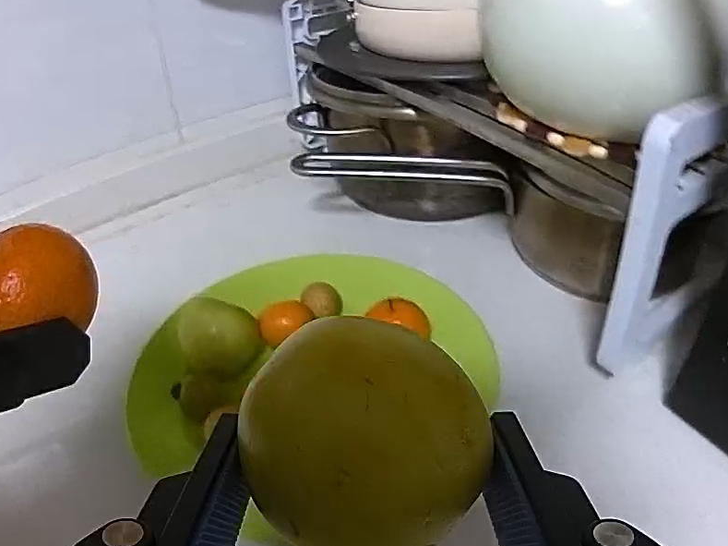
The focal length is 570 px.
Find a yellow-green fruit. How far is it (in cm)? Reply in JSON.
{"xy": [365, 434], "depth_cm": 8.8}
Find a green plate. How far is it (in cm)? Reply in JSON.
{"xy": [165, 442], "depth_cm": 29.1}
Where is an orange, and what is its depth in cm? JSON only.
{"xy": [32, 272], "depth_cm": 12.7}
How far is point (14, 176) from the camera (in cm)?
45.8
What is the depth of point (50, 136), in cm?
46.0
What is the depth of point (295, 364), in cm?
9.9
